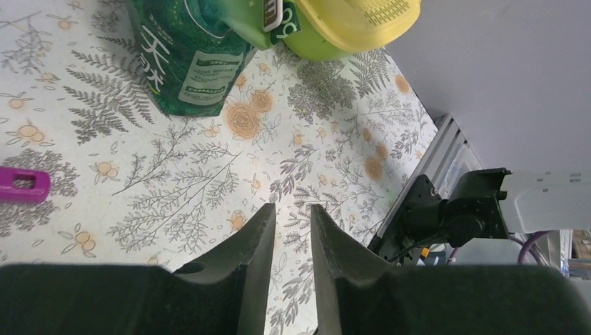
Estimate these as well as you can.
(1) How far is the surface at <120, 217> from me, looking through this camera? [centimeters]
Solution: The camera is 26.5 centimeters from the surface at <120, 217>.
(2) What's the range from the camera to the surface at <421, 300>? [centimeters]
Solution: 3.1 centimeters from the camera.
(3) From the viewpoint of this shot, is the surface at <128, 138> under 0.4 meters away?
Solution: yep
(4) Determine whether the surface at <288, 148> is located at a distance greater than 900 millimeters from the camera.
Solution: nope
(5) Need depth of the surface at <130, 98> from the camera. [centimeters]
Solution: It's roughly 29.7 centimeters from the lens.
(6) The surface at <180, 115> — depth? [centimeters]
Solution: About 31.3 centimeters from the camera.
